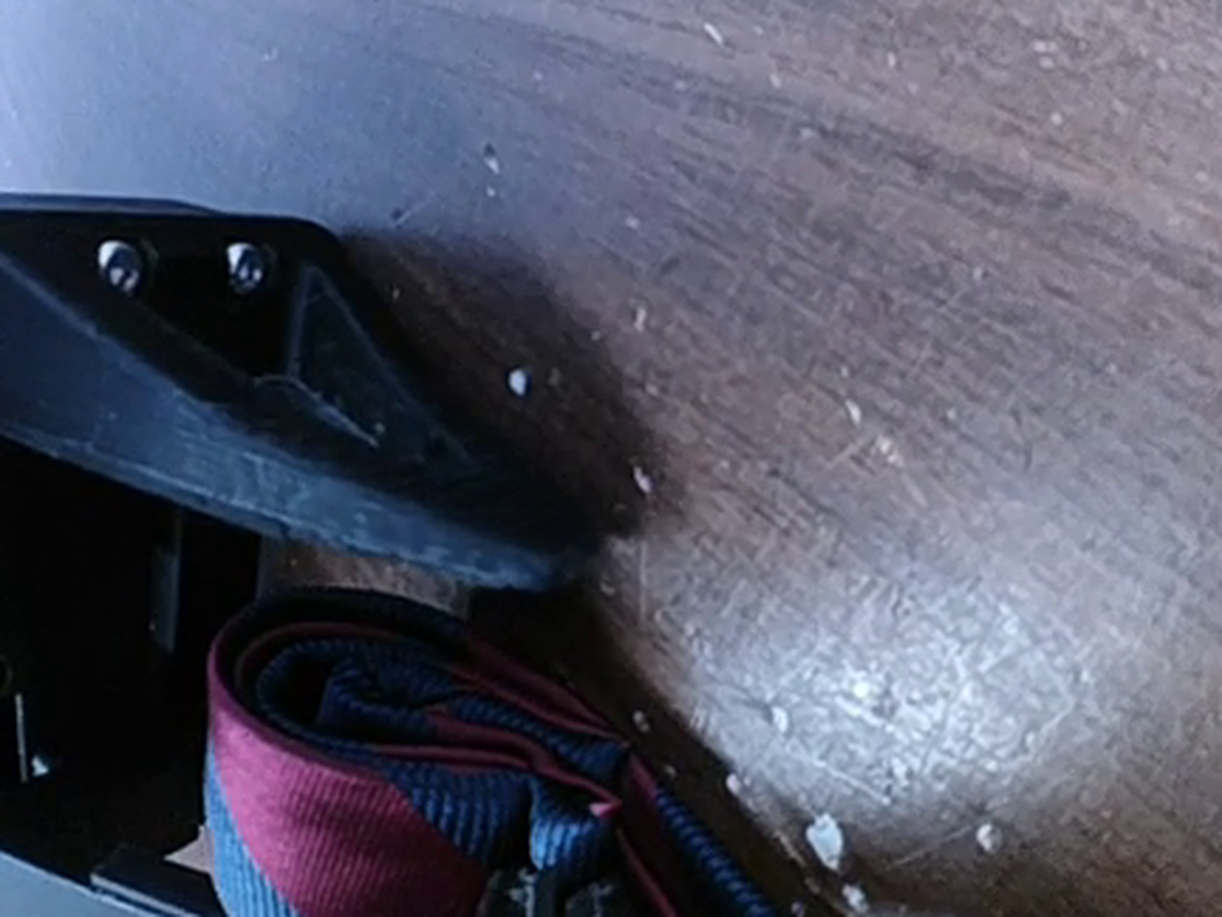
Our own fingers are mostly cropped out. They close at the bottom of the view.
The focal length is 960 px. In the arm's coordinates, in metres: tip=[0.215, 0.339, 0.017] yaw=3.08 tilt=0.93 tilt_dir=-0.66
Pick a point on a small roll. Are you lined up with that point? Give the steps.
Small roll: pixel (338, 808)
Where the gripper would land if lowered straight down: (627, 879)
Gap right in the image ≈ -0.011 m
Gap up in the image ≈ 0.013 m
Image right, in the arm's axes = (cos(yaw), sin(yaw)) = (cos(3.08), sin(3.08)) = (-0.998, 0.062)
Image up, in the arm's axes = (-sin(yaw), cos(yaw)) = (-0.062, -0.998)
Move = gap right * image right + gap up * image up = -0.011 * (-0.998, 0.062) + 0.013 * (-0.062, -0.998) = (0.010, -0.014) m
Goal = tip + move = (0.215, 0.339) + (0.010, -0.014) = (0.225, 0.325) m
Distance to move = sqrt(0.010^2 + (-0.014)^2) = 0.017 m
Lined up (within 0.02 m)? 0.017 < 0.02, so yes
